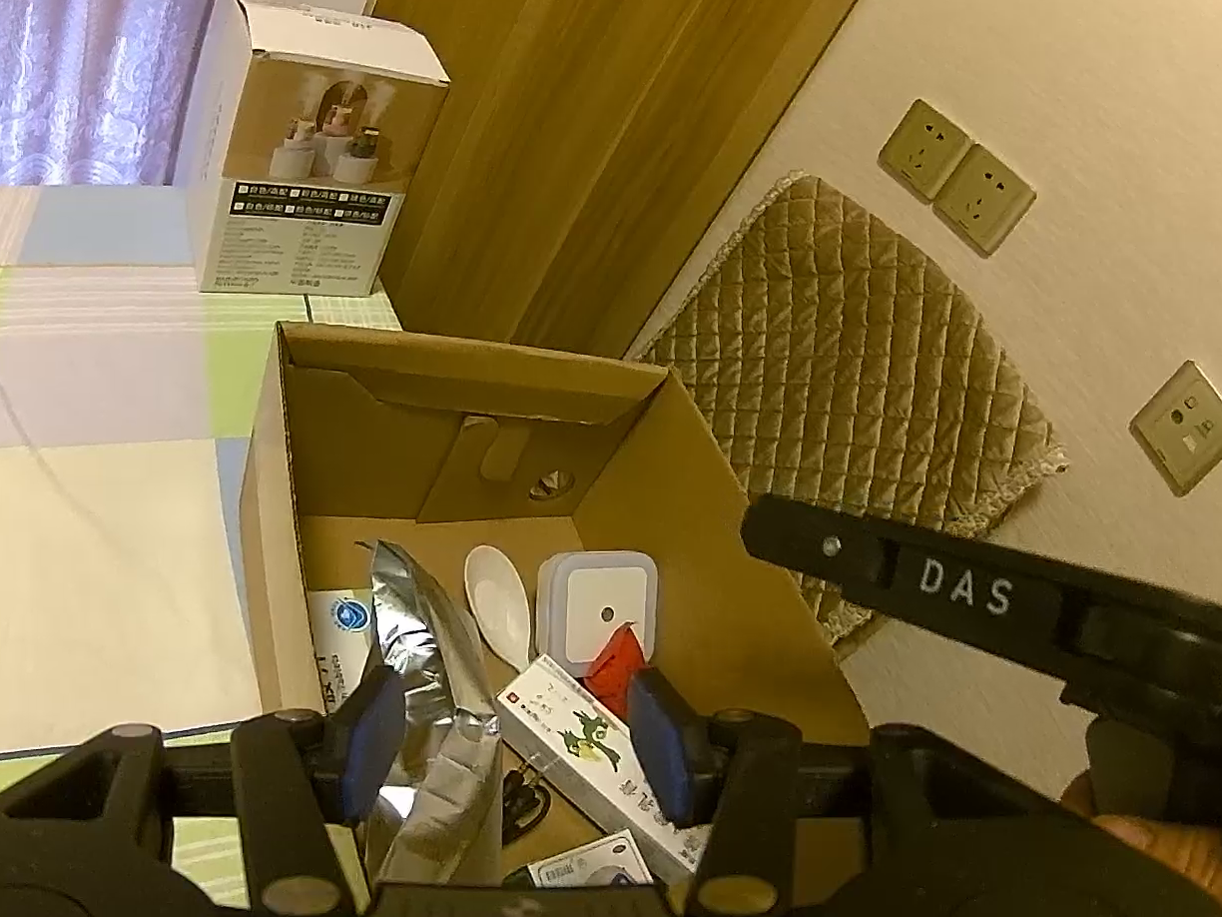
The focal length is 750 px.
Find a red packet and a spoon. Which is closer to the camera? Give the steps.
Red packet: pixel (609, 666), depth ≈ 35.8 cm
Spoon: pixel (497, 598), depth ≈ 39.9 cm
Compare the depths: 35.8 < 39.9
Answer: red packet
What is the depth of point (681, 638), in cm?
38.8
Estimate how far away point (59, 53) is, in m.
0.971
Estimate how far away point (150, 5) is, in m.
0.985
